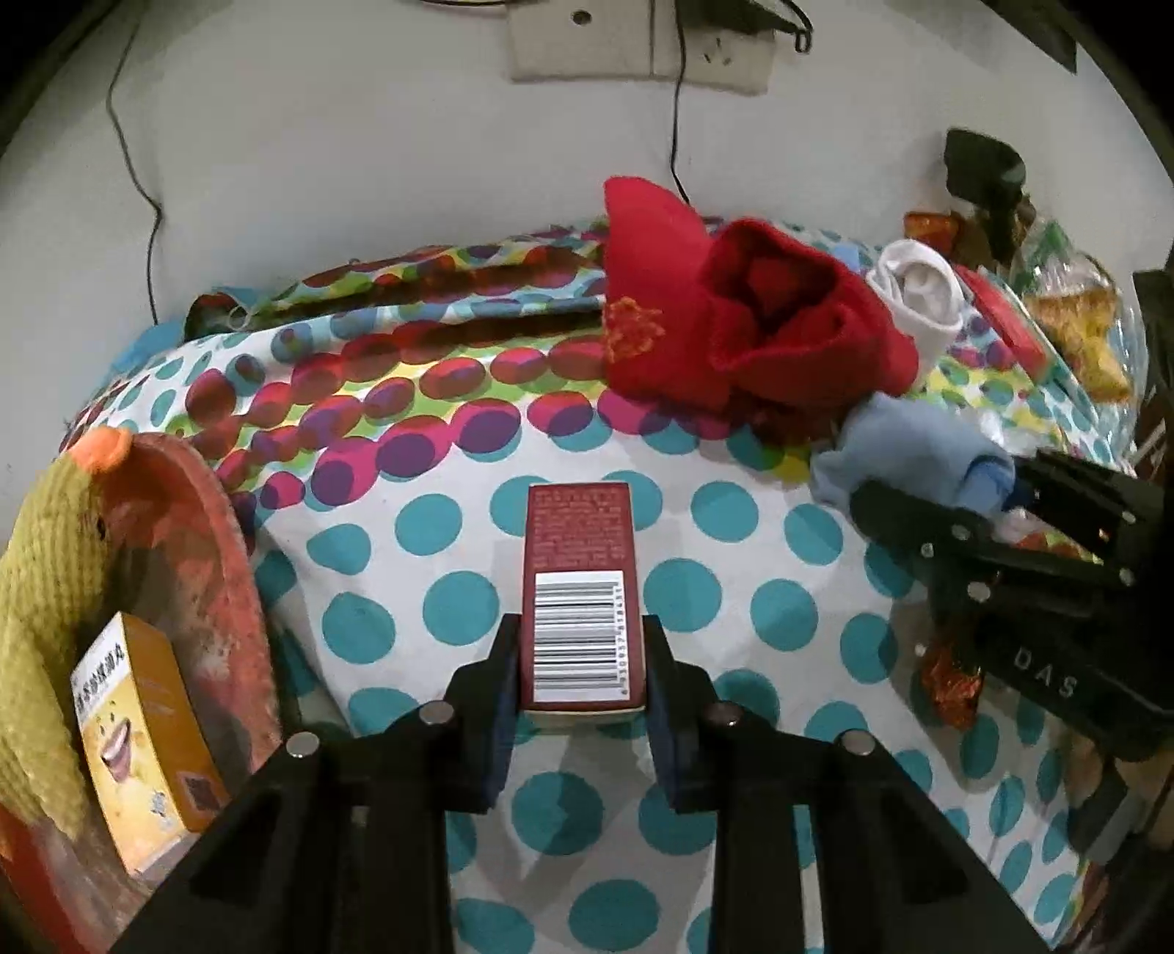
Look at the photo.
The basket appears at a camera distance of 9.9 cm.
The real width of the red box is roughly 2.7 cm.
